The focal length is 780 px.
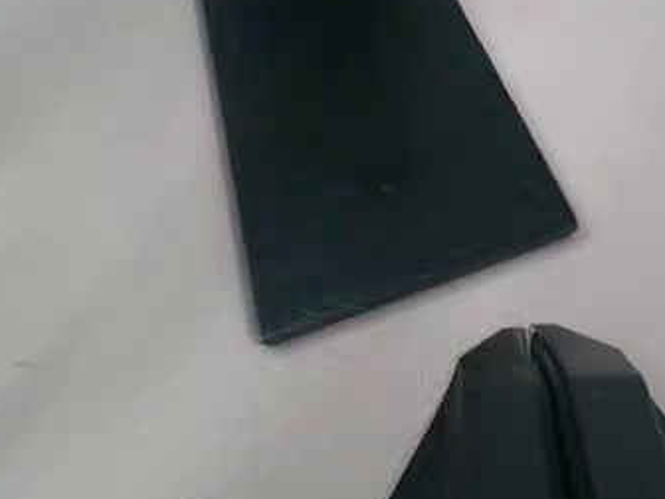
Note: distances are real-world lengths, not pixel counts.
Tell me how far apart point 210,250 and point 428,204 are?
0.139 feet

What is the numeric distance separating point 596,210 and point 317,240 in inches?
1.95

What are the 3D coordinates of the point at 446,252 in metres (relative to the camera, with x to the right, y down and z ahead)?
(0.019, 0.000, 0.131)

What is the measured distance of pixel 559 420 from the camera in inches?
2.71

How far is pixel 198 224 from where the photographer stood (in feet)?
0.507

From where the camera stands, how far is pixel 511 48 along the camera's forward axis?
6.35 inches

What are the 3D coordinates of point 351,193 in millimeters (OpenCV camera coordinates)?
(4, -10, 144)

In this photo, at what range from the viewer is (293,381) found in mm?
129

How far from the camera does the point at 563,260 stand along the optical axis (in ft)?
0.421

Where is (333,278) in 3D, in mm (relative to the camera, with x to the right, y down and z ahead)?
(0, 5, 134)

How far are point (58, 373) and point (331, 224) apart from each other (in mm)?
54

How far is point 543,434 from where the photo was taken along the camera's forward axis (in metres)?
0.067

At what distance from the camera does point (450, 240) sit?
0.132 metres

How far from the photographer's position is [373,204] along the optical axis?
0.461 ft

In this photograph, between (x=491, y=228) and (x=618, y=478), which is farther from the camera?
(x=491, y=228)

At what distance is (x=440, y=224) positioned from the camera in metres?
0.134

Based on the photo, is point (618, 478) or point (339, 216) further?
point (339, 216)

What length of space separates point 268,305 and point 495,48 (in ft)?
0.244
